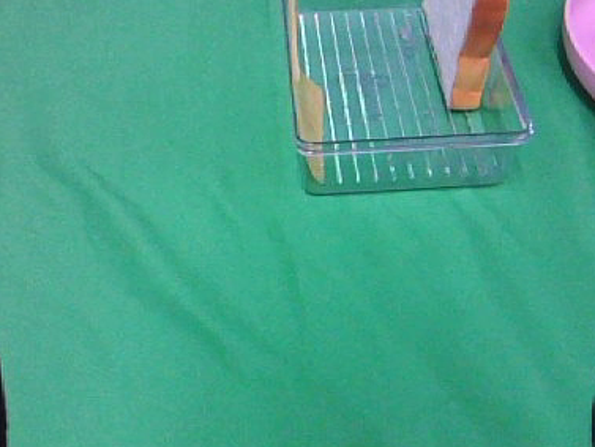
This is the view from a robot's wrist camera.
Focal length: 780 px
Q: What's the depth of the spot at [250, 420] in this frame? No need to be exact.
A: 15 inches
Q: I need to know: is the spot at [493, 37] nearer the camera than the spot at [18, 427] is? True or false?
A: False
Q: Distance from the spot at [461, 108] to the spot at [493, 37]? No need to be exact.
A: 2 inches
Q: Farther one, the spot at [336, 424] or the spot at [461, 108]?
A: The spot at [461, 108]
Q: Does the spot at [335, 90] lie beyond 40 inches of the camera? True or false?
A: False
Q: Let me know the depth of the spot at [561, 223]. No need to be exact.
A: 18 inches
